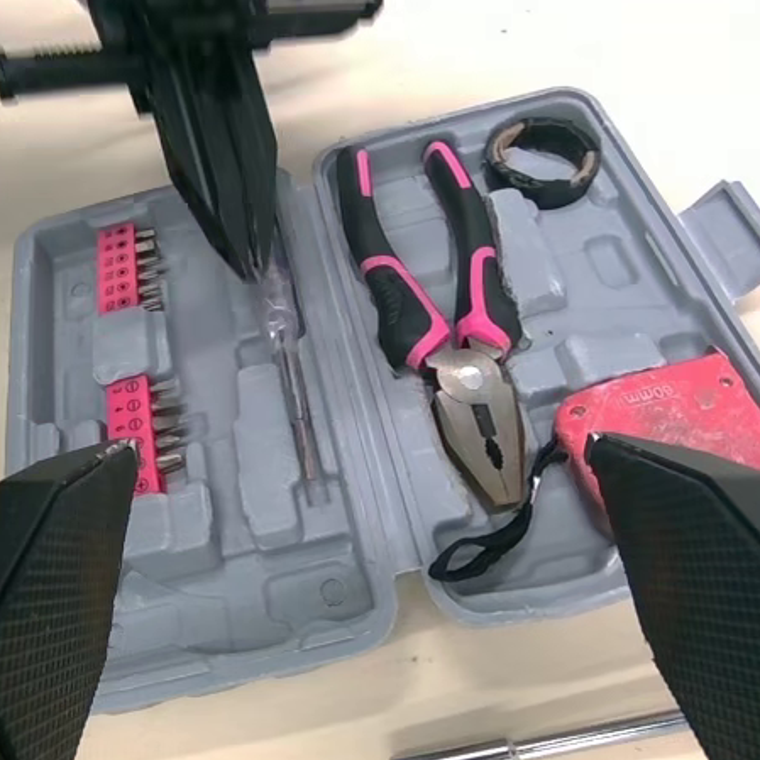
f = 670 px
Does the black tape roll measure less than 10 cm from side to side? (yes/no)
Yes
